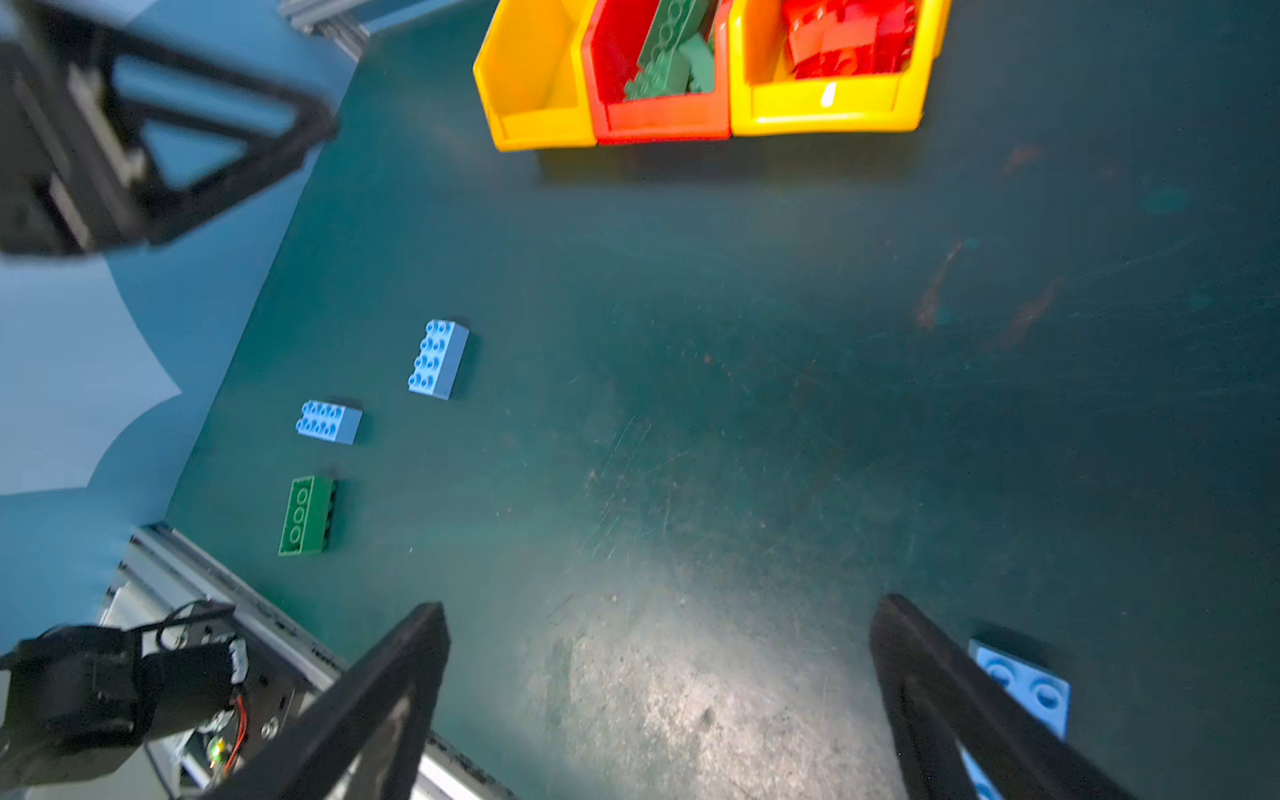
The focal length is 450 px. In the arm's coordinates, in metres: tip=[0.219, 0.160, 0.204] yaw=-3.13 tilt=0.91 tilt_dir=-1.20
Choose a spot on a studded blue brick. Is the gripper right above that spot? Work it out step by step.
Studded blue brick: at (437, 362)
Where the gripper would land: (775, 579)
Gap right in the image: about -0.270 m
Gap up in the image: about 0.163 m
Image right, in the arm's axes = (cos(yaw), sin(yaw)) = (cos(-3.13), sin(-3.13)) = (-1.000, -0.012)
Image up, in the arm's axes = (-sin(yaw), cos(yaw)) = (0.012, -1.000)
Move = gap right * image right + gap up * image up = -0.270 * (-1.000, -0.012) + 0.163 * (0.012, -1.000) = (0.272, -0.160) m
New position = tip + move = (0.219, 0.160) + (0.272, -0.160) = (0.491, 0.000) m
Distance to move = sqrt(0.272^2 + (-0.160)^2) = 0.316 m
Lined up (within 0.02 m)? 0.316 >= 0.02, so no
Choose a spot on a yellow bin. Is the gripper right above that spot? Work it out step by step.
Yellow bin: at (775, 104)
Where the gripper would land: (775, 579)
Gap right in the image: about 0.038 m
Gap up in the image: about 0.278 m
Image right, in the arm's axes = (cos(yaw), sin(yaw)) = (cos(-3.13), sin(-3.13)) = (-1.000, -0.012)
Image up, in the arm's axes = (-sin(yaw), cos(yaw)) = (0.012, -1.000)
Move = gap right * image right + gap up * image up = 0.038 * (-1.000, -0.012) + 0.278 * (0.012, -1.000) = (-0.035, -0.278) m
New position = tip + move = (0.219, 0.160) + (-0.035, -0.278) = (0.184, -0.118) m
Distance to move = sqrt((-0.035)^2 + (-0.278)^2) = 0.280 m
Lined up (within 0.02 m)? 0.280 >= 0.02, so no
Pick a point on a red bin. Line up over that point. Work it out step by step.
Red bin: at (682, 118)
Where the gripper would land: (775, 579)
Gap right in the image: about -0.029 m
Gap up in the image: about 0.298 m
Image right, in the arm's axes = (cos(yaw), sin(yaw)) = (cos(-3.13), sin(-3.13)) = (-1.000, -0.012)
Image up, in the arm's axes = (-sin(yaw), cos(yaw)) = (0.012, -1.000)
Move = gap right * image right + gap up * image up = -0.029 * (-1.000, -0.012) + 0.298 * (0.012, -1.000) = (0.033, -0.298) m
New position = tip + move = (0.219, 0.160) + (0.033, -0.298) = (0.252, -0.138) m
Distance to move = sqrt(0.033^2 + (-0.298)^2) = 0.300 m
Already lined up (within 0.02 m)? 0.300 >= 0.02, so no
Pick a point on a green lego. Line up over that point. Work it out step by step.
Green lego: at (309, 518)
Where the gripper would land: (775, 579)
Gap right in the image: about -0.411 m
Gap up in the image: about 0.044 m
Image right, in the arm's axes = (cos(yaw), sin(yaw)) = (cos(-3.13), sin(-3.13)) = (-1.000, -0.012)
Image up, in the arm's axes = (-sin(yaw), cos(yaw)) = (0.012, -1.000)
Move = gap right * image right + gap up * image up = -0.411 * (-1.000, -0.012) + 0.044 * (0.012, -1.000) = (0.412, -0.039) m
New position = tip + move = (0.219, 0.160) + (0.412, -0.039) = (0.631, 0.121) m
Distance to move = sqrt(0.412^2 + (-0.039)^2) = 0.414 m
Already lined up (within 0.02 m)? 0.414 >= 0.02, so no
